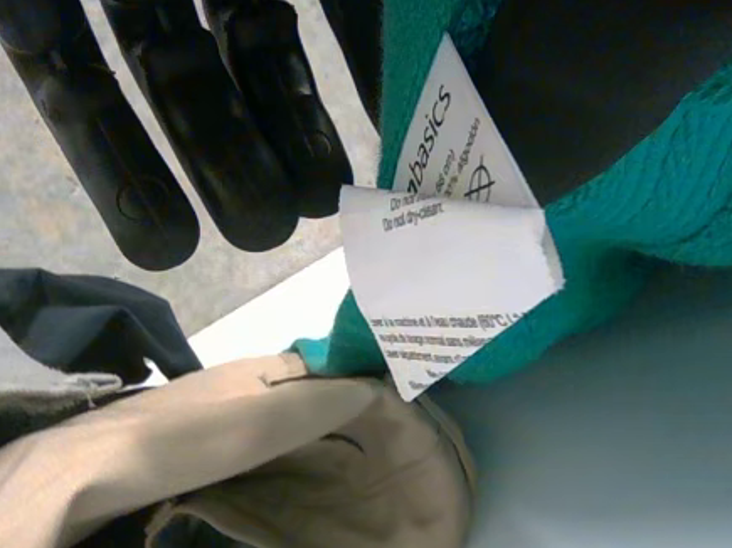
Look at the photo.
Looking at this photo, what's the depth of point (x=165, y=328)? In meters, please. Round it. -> 0.35 m.
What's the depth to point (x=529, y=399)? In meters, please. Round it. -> 0.27 m.
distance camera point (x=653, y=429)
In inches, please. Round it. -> 9 in.
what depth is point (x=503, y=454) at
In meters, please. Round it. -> 0.25 m.
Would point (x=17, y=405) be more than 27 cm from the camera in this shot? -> No.
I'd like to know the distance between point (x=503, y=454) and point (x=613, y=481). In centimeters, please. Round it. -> 4 cm.
